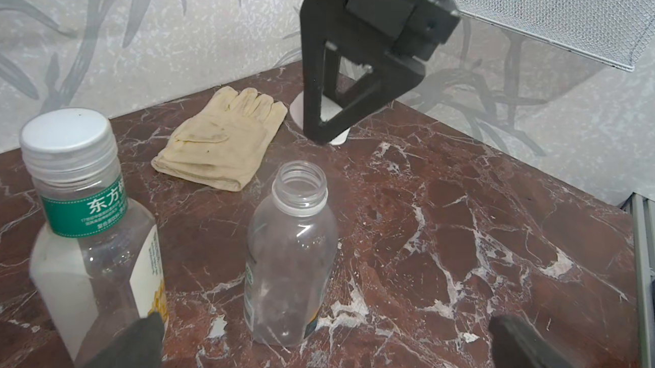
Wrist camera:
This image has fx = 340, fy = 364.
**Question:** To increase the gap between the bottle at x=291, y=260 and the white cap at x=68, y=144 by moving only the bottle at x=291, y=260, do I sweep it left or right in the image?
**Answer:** right

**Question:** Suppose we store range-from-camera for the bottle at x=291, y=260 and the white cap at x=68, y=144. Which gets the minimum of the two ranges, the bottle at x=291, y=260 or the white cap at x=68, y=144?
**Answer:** the white cap

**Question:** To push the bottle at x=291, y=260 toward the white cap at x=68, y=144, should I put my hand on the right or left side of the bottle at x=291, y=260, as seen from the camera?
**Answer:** right

